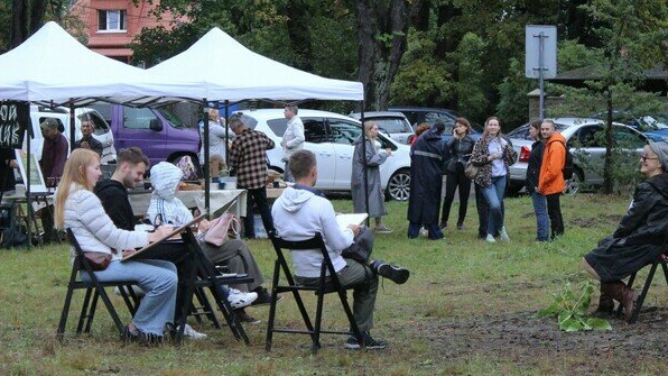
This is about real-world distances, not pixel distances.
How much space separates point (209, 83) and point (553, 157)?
446 cm

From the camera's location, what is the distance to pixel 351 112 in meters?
38.9

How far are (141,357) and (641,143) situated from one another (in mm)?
16934

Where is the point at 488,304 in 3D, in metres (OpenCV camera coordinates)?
(1.34, 1.01, 11.65)

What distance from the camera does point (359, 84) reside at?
16980mm

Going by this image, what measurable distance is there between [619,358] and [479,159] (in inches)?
359

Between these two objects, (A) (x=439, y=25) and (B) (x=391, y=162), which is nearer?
(B) (x=391, y=162)

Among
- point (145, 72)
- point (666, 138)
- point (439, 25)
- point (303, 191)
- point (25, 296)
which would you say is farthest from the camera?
point (439, 25)

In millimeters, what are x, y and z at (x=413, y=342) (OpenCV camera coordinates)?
(559, 1093, 9469)

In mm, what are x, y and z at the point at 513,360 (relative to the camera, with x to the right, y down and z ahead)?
(1149, 1102, 8552)

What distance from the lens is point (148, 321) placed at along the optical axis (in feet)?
30.7

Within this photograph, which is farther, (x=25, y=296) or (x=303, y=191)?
(x=25, y=296)

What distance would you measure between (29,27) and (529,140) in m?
10.2

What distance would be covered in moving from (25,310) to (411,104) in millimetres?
29410

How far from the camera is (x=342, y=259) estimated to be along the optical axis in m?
8.96

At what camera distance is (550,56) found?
20.5m

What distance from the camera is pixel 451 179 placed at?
18.6m

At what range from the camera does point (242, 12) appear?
44126mm

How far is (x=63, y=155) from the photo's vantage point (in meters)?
18.9

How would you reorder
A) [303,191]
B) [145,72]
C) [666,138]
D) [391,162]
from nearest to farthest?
[303,191]
[145,72]
[391,162]
[666,138]

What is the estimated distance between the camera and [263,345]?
371 inches

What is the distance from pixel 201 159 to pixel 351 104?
16.2 m

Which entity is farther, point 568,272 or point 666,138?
point 666,138
